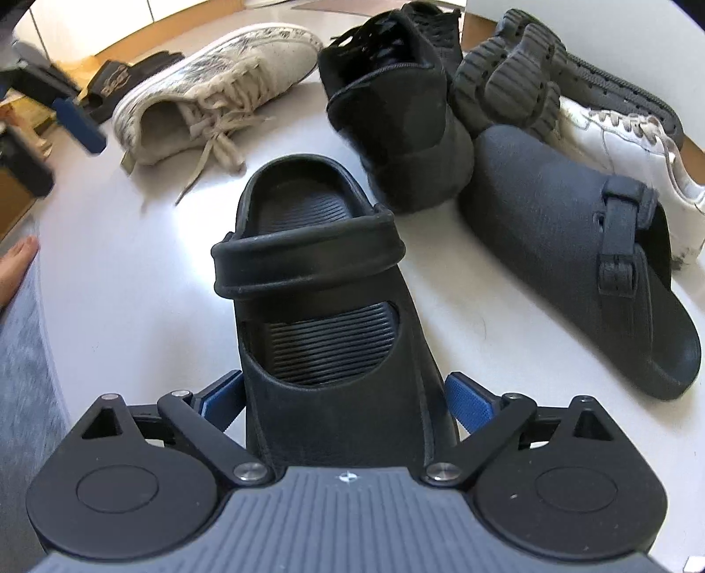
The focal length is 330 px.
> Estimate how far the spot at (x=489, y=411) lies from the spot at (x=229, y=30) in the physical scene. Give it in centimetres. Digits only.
104.3
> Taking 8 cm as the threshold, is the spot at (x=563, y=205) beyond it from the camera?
Yes
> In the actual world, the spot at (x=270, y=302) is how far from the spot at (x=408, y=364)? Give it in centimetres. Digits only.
5.5
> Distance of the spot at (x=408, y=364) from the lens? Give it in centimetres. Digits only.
11.9
